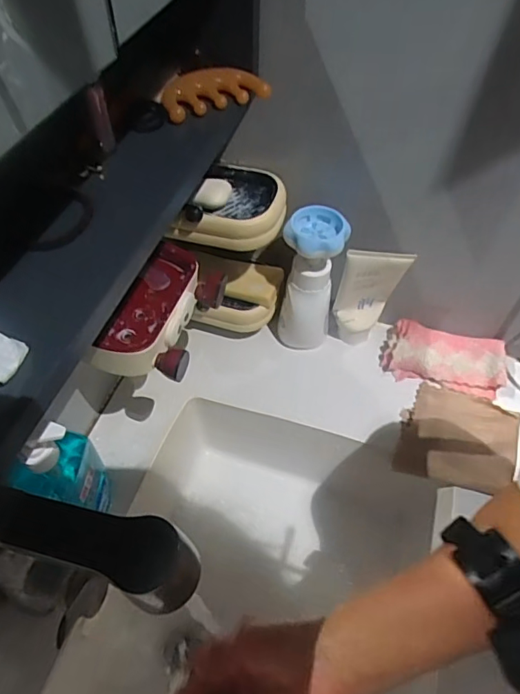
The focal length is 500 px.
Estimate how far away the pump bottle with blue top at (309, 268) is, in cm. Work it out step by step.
Endpoints: (323, 205), (289, 348)
True size ≈ 18.3 cm
Size in the image = √((323 − 289)² + (348 − 205)²) = 147 px
Distance from the camera = focal length × true size / size in the image = 500 × 18.3 / 147 = 62.2 cm
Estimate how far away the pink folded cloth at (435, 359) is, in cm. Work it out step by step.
Endpoints: (380, 347), (507, 374)
True size ≈ 16.6 cm
Size in the image = √((507 − 380)² + (374 − 347)²) = 130 px
Distance from the camera = focal length × true size / size in the image = 500 × 16.6 / 130 = 63.8 cm
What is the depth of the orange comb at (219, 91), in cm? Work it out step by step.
Endpoints: (164, 109), (263, 80)
True size ≈ 9.4 cm
Size in the image = √((263 − 164)² + (109 − 80)²) = 103 px
Distance from the camera = focal length × true size / size in the image = 500 × 9.4 / 103 = 45.6 cm
